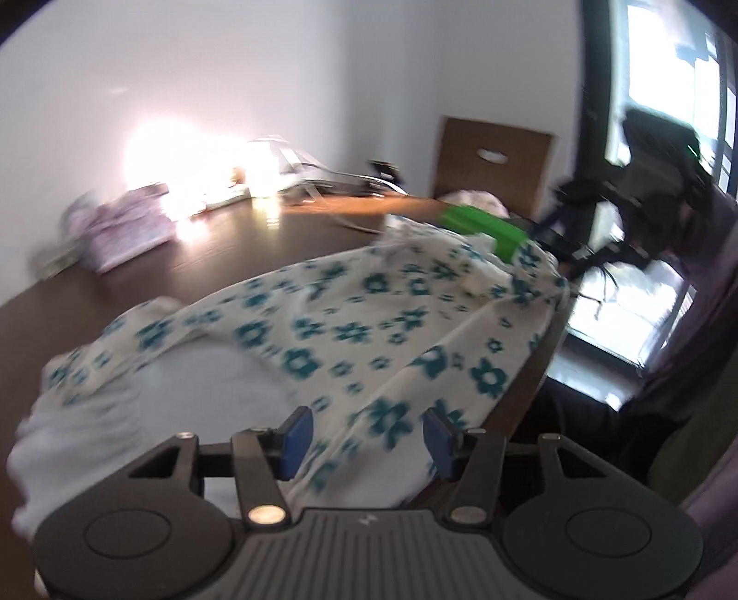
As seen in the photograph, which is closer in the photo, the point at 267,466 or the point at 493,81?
the point at 267,466

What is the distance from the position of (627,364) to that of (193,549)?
4.930 feet

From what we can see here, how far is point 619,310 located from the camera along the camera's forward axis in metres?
1.33

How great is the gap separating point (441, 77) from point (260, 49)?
0.80 m

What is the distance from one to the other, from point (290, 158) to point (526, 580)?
1.00 metres

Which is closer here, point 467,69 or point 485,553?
point 485,553

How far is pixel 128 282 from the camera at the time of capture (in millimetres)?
410

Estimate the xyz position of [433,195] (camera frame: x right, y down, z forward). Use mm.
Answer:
(215, -461, 1072)

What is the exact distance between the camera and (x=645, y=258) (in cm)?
24.2

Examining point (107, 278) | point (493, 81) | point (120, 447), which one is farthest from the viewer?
point (493, 81)

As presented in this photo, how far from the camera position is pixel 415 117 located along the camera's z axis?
1147mm

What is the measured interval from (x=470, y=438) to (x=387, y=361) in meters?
0.17

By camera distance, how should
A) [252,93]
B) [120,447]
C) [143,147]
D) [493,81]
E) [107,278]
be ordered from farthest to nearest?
[493,81] → [252,93] → [143,147] → [107,278] → [120,447]

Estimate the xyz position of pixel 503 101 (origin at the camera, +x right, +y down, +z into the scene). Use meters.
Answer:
(0.507, -0.878, 1.012)

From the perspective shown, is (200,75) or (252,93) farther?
(252,93)

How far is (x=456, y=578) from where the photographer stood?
0.04 m

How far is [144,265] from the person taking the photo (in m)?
0.45

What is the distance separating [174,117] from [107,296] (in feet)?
1.58

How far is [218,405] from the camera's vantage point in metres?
0.23

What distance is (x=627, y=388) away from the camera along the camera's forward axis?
3.456 feet

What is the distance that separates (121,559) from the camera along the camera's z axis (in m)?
0.04

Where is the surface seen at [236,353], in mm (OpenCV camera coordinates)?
(-114, 17, 280)

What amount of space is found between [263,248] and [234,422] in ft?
1.03
